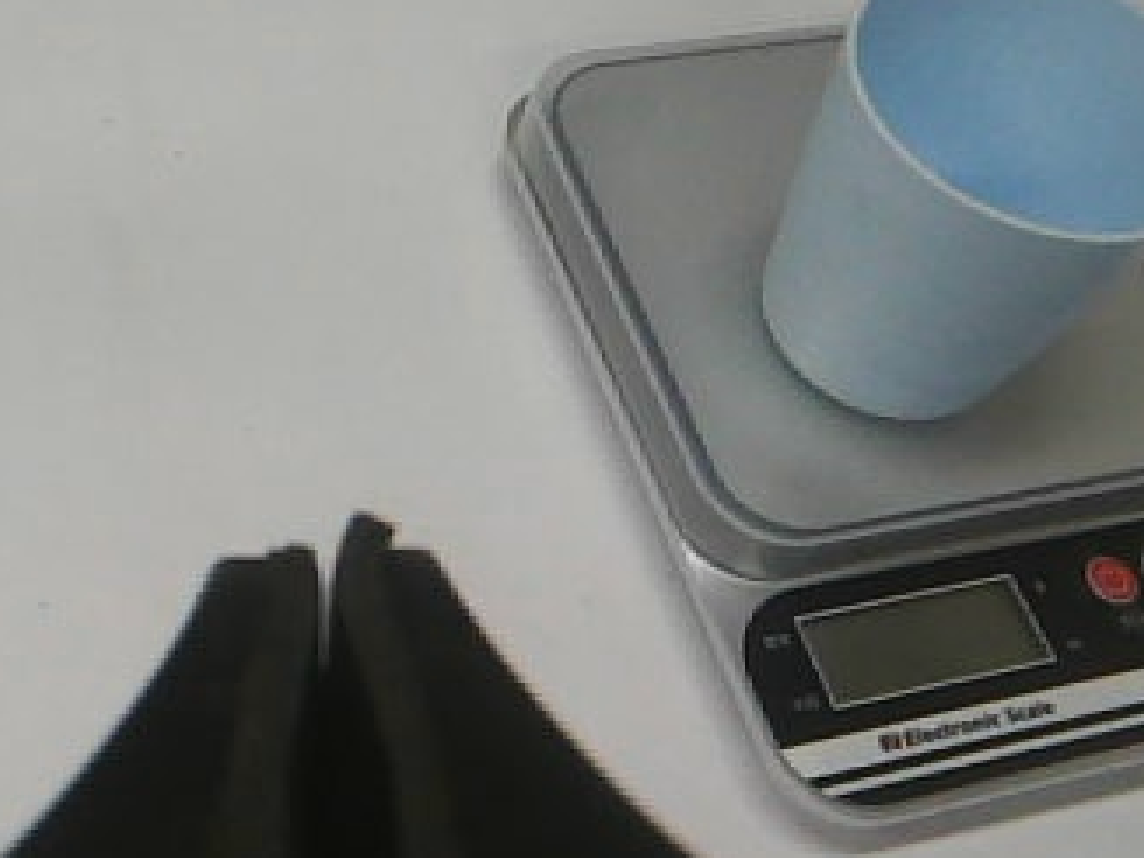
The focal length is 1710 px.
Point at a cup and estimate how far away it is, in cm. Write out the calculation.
Position in the image: (1012, 134)
Opposite edges: (784, 352), (1128, 8)
Size in pixels = sqrt((1128 - 784)^2 + (352 - 8)^2) = 486 px
Real size ≈ 9.9 cm
Distance from the camera = focal length * real size / size in pixels = 1710 * 9.9 / 486 = 34.8 cm
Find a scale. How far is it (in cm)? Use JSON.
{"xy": [1037, 593], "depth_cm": 38.1}
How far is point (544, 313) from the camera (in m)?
0.440
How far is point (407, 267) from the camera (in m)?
0.444
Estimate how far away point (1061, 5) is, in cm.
35.9
